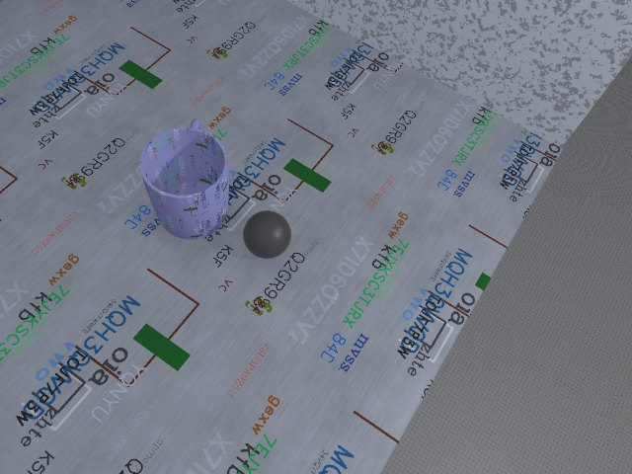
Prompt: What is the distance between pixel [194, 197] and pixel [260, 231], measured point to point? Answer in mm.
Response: 84

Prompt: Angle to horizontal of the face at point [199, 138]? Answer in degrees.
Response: 89

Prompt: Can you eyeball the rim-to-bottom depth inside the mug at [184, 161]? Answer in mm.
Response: 96

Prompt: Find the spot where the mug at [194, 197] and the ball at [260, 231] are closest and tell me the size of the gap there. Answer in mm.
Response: 31

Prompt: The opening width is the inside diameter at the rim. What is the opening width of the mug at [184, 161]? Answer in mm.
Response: 88

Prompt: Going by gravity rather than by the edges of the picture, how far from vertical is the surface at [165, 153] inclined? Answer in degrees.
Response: 1

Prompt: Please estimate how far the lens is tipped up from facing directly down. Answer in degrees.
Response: 29

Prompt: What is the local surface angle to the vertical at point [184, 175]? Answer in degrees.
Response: 5

